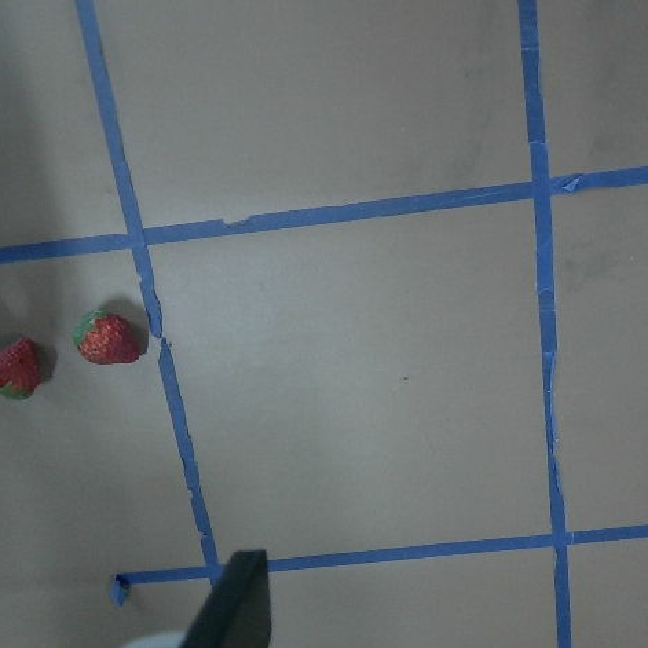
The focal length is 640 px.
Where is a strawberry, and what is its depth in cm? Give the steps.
Location: (13, 374)
Edges: (11, 346), (11, 398)
Apparent size = 398 − 346 = 52 px
Physical size ≈ 3.2 cm
Depth = focal length × physical size ÷ apparent size = 640 × 3.2 ÷ 52 = 39.4 cm
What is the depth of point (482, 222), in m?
0.376
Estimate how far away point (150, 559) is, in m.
0.446
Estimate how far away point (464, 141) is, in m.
0.363
